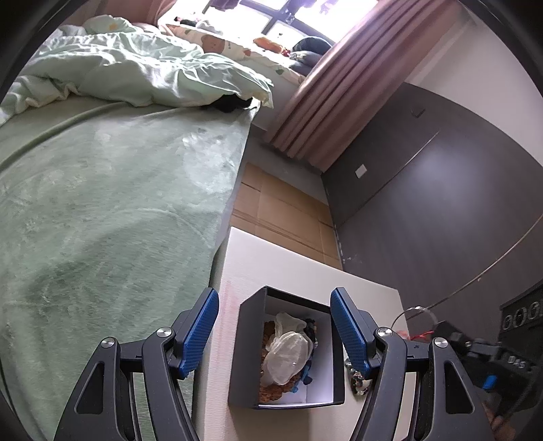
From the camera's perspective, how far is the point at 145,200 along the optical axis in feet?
0.736

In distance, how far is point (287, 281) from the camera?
0.920 feet

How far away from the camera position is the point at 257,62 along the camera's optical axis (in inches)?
42.42

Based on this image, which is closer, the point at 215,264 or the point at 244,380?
the point at 244,380

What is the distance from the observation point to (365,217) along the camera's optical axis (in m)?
1.095

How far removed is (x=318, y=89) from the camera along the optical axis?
1110 mm

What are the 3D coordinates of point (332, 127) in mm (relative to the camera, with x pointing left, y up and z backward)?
(-434, 800, -1342)

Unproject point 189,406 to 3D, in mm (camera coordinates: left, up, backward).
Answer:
(75, -153, -129)

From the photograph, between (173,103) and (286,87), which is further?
(286,87)

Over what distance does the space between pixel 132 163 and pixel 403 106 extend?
154.3 centimetres

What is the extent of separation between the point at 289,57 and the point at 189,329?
6.215 feet

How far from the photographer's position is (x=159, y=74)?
328 millimetres

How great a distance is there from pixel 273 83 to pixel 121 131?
1324 millimetres

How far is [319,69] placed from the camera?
1.007 meters

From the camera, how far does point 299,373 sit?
0.605ft

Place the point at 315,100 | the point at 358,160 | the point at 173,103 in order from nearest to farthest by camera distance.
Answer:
the point at 173,103, the point at 315,100, the point at 358,160

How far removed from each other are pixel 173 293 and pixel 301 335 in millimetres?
134

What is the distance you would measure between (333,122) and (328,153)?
27.0cm

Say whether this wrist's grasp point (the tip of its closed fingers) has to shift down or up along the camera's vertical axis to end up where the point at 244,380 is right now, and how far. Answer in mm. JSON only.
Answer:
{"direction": "down", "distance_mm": 85}

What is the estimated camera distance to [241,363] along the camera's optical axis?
0.158 m

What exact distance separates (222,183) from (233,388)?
30.4 centimetres

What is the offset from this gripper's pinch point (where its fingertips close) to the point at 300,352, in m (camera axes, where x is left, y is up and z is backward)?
(-0.027, -0.078, -0.047)

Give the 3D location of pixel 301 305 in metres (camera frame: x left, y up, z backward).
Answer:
(-0.029, -0.072, -0.206)

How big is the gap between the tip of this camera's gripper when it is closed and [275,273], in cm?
14.7

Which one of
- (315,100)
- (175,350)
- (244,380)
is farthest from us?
(315,100)

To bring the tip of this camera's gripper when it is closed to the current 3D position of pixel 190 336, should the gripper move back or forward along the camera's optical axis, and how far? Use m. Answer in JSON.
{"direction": "back", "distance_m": 0.056}
